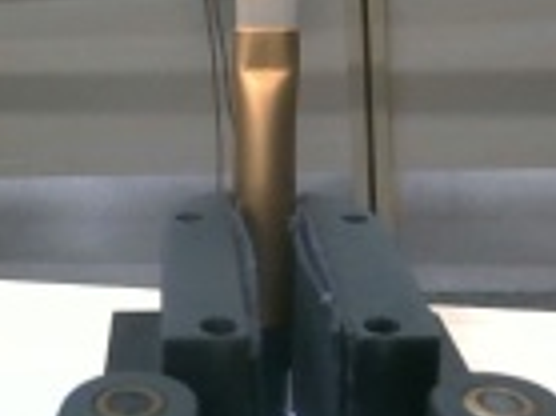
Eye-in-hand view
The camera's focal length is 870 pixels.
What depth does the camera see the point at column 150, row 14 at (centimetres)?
approximately 144 cm
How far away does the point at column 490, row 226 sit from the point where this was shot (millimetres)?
approximately 1757 mm
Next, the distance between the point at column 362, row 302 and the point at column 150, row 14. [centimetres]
approximately 141 cm
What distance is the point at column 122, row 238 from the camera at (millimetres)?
approximately 1858 mm
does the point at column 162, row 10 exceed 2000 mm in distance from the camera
no
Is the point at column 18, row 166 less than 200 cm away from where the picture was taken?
yes
